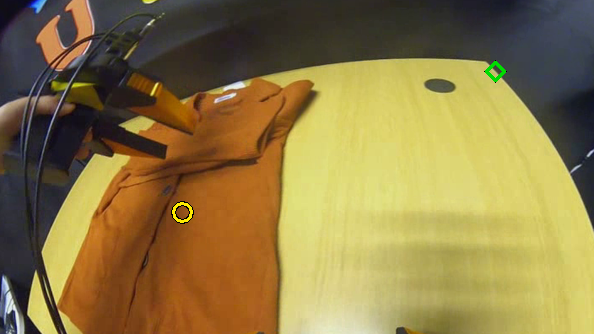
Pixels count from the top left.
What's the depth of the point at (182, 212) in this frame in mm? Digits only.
347
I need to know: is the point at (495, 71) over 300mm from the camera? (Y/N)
Y
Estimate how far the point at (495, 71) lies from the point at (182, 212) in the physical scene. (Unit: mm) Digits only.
676
